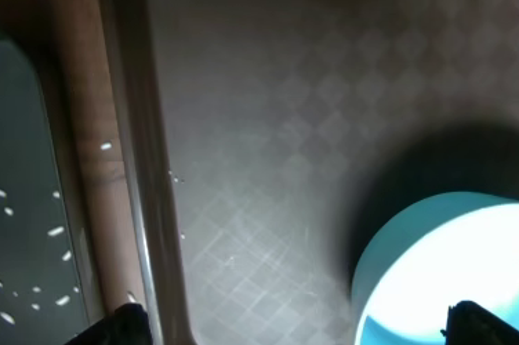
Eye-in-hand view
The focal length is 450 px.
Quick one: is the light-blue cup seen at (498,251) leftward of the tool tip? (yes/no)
no

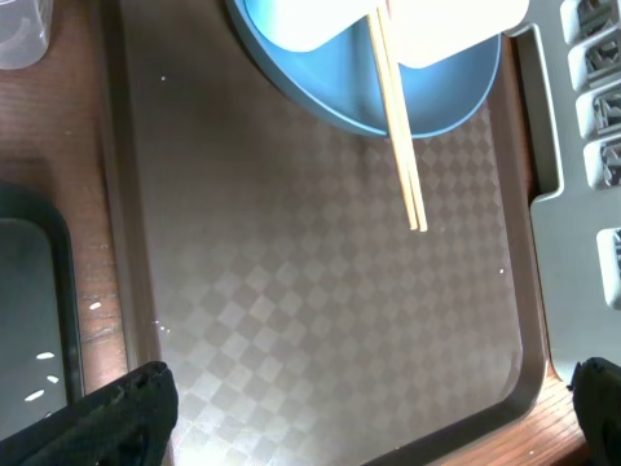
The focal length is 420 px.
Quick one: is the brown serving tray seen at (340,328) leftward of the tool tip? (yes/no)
yes

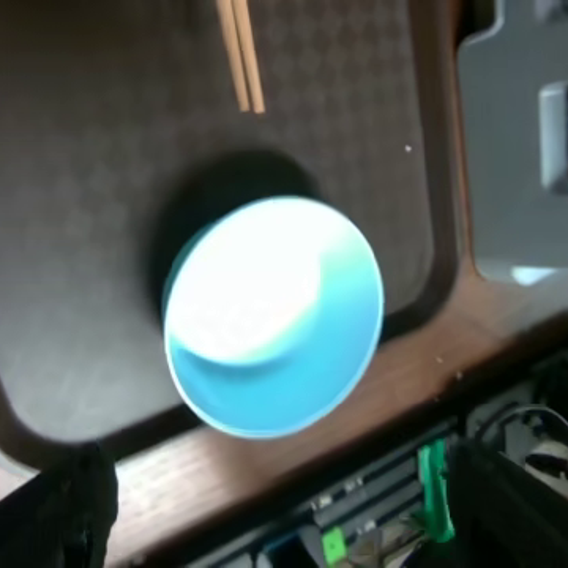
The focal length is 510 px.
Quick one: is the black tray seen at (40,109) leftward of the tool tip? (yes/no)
yes

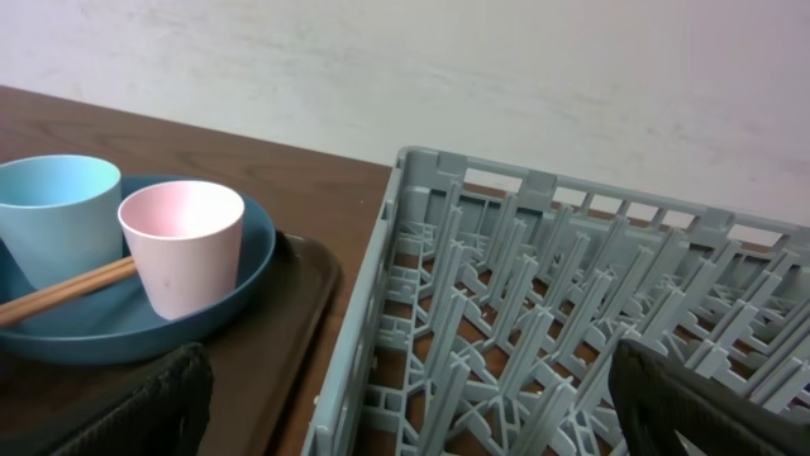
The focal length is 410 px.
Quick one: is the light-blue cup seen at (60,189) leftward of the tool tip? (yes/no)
yes

